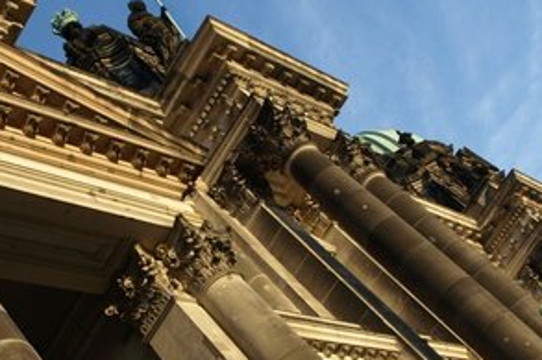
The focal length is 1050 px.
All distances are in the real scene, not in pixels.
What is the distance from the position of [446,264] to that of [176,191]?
621 cm

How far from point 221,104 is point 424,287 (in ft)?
20.8

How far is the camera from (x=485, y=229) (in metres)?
35.1

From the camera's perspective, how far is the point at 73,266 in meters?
17.1

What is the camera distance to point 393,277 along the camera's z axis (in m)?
22.5

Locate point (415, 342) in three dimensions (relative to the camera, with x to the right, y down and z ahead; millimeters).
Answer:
(2741, 3093, 20009)

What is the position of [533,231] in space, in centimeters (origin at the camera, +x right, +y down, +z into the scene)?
(862, 170, 3465)

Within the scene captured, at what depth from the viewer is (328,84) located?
2582 centimetres

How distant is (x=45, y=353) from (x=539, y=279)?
20146 mm

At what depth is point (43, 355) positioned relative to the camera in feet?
62.0

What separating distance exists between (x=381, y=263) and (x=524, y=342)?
4009 mm

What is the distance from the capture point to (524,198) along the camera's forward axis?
35095 mm

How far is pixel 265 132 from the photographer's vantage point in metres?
22.9

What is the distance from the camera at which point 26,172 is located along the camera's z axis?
15287 millimetres

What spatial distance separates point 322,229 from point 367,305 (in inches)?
154

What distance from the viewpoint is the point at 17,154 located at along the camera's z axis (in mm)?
15577

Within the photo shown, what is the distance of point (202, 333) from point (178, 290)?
1.17 m

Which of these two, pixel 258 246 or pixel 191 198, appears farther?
pixel 258 246

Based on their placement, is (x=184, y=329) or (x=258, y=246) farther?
(x=258, y=246)

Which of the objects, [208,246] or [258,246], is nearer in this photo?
[208,246]

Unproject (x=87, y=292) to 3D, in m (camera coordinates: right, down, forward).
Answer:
(-3.07, 1.89, 17.60)
